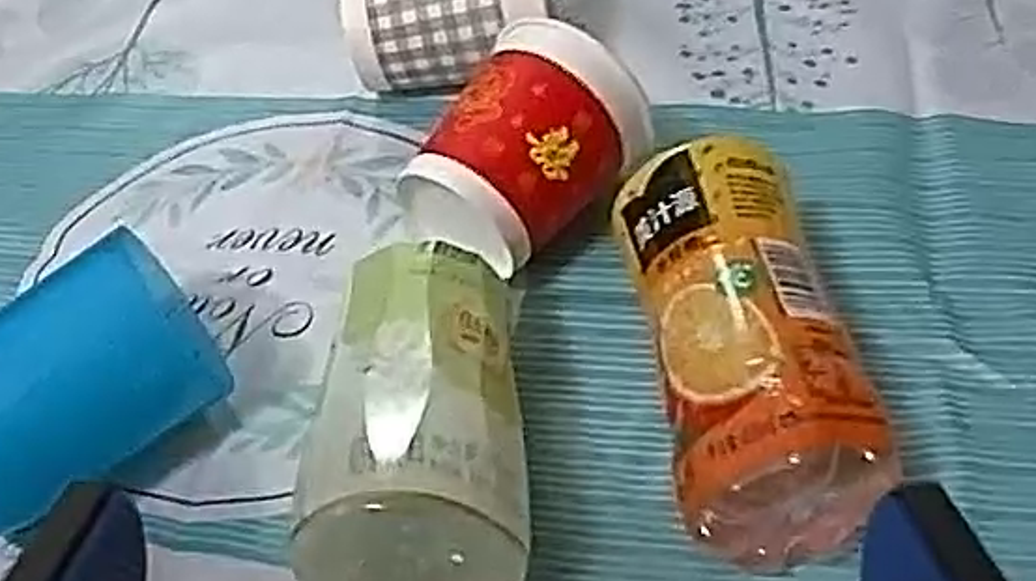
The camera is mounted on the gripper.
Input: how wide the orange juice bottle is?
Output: 5.5 cm.
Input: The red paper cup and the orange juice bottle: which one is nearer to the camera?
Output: The orange juice bottle.
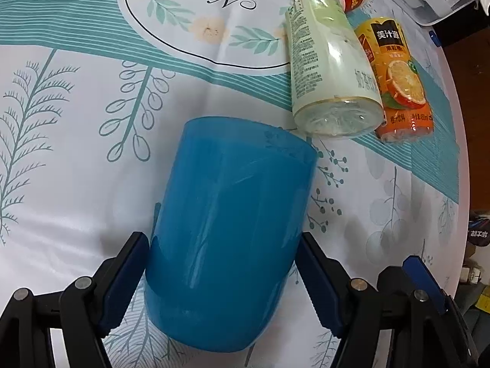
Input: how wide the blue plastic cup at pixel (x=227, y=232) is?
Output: 6.3 cm.
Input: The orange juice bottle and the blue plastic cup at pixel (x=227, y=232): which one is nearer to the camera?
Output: The blue plastic cup.
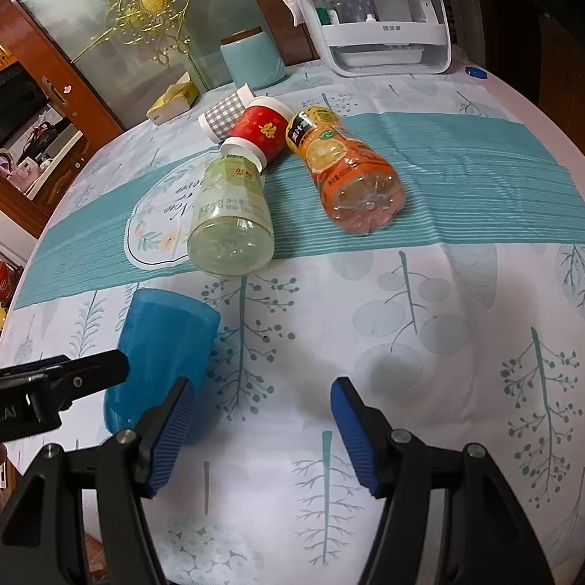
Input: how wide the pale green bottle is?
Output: 5.6 cm.
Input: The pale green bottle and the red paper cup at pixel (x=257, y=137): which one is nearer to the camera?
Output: The pale green bottle.
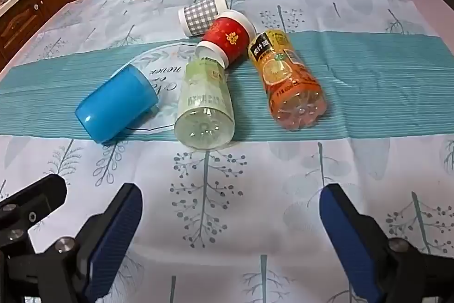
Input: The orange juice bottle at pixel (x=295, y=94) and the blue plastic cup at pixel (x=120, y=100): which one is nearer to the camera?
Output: The orange juice bottle.
